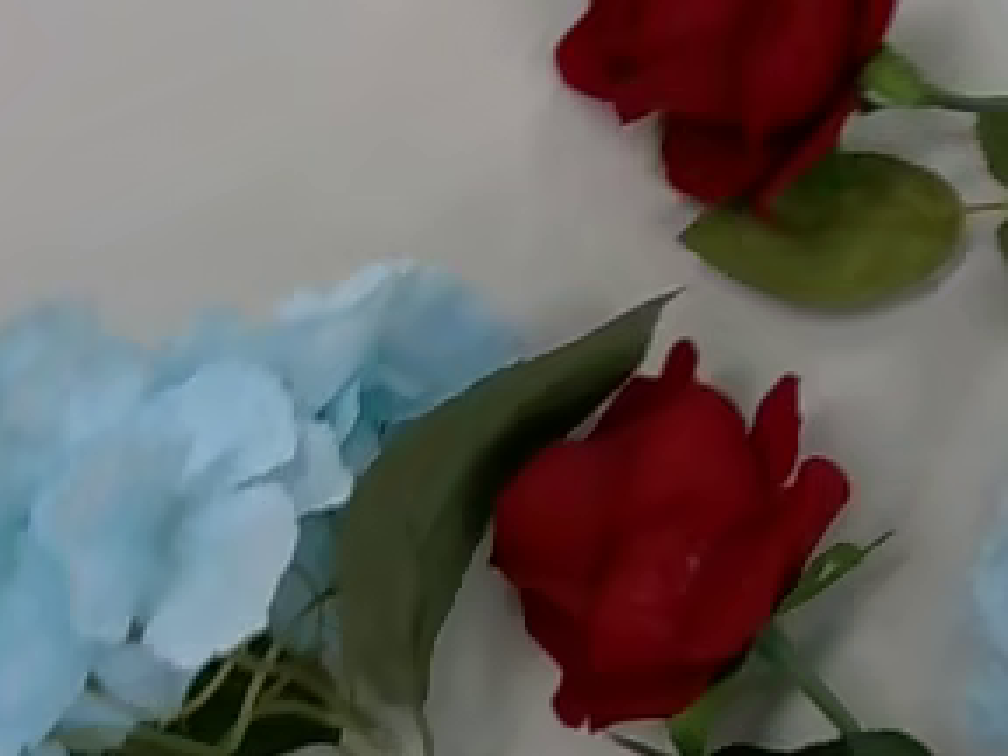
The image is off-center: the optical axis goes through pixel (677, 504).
Q1. Give me the signed offset of the red rose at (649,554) from the camera along each of the axes x right, y up, z backward, in cm.
A1. (-0.6, -1.1, -29.3)

